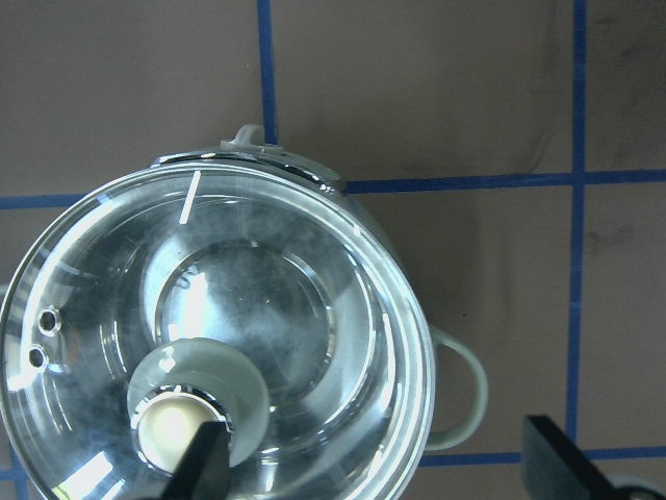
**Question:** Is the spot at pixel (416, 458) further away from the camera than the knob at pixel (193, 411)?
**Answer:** Yes.

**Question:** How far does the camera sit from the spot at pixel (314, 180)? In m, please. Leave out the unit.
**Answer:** 0.265

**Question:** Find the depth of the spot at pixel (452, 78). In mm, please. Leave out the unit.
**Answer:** 374

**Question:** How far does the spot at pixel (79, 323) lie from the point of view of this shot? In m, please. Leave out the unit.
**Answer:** 0.287

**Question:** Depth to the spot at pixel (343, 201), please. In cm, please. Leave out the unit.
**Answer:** 26.7

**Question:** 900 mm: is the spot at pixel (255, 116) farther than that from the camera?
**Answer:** No.

